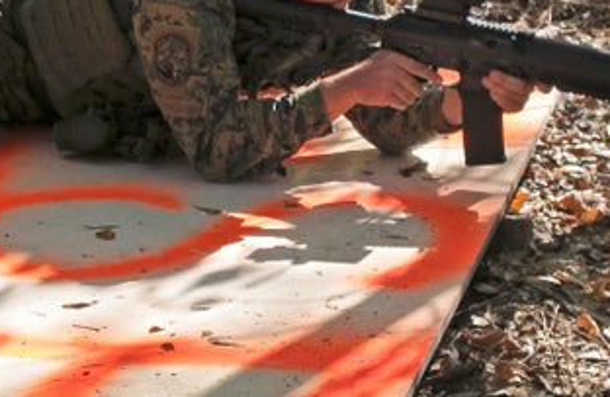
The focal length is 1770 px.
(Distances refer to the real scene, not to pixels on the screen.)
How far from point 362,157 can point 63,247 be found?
120cm

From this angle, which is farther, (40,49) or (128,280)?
(40,49)

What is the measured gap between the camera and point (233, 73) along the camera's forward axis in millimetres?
5117

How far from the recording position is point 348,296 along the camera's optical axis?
14.9ft

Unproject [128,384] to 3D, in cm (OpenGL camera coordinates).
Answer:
(-40, -42, -402)

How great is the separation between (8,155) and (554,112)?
1.93 metres

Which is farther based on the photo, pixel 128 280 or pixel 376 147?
pixel 376 147

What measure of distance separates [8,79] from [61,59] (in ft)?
0.90

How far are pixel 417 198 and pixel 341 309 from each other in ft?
2.95

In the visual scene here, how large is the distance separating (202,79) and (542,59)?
973 millimetres

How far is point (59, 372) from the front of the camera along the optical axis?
161 inches

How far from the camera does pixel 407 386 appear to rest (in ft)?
13.1

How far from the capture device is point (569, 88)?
4.96 meters

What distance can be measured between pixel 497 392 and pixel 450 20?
1290 millimetres

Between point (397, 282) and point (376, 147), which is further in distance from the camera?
point (376, 147)

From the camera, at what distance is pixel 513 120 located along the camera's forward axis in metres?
5.97

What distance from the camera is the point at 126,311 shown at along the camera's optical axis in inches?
175

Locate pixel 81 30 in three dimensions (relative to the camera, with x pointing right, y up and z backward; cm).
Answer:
(-68, 51, -536)

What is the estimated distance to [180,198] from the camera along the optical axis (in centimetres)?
524

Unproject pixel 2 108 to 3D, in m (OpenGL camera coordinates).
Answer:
(-0.99, 0.30, -5.78)

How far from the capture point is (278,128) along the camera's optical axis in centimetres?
516
